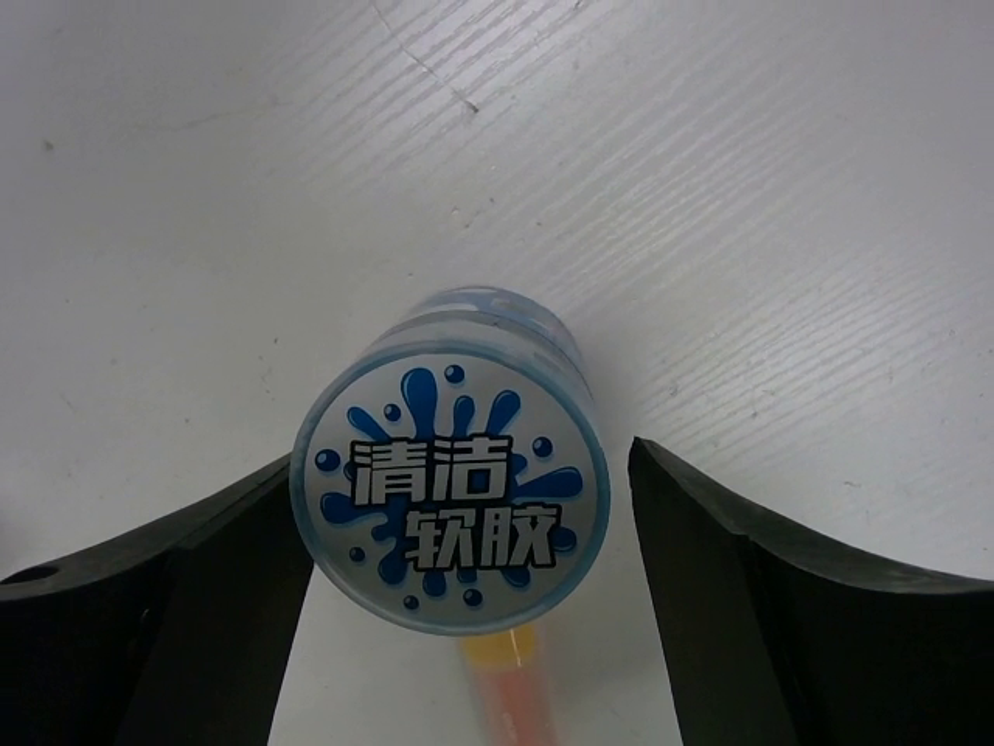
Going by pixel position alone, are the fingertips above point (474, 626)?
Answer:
yes
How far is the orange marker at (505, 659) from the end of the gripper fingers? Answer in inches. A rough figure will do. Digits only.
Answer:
4
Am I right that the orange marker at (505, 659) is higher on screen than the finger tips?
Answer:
no
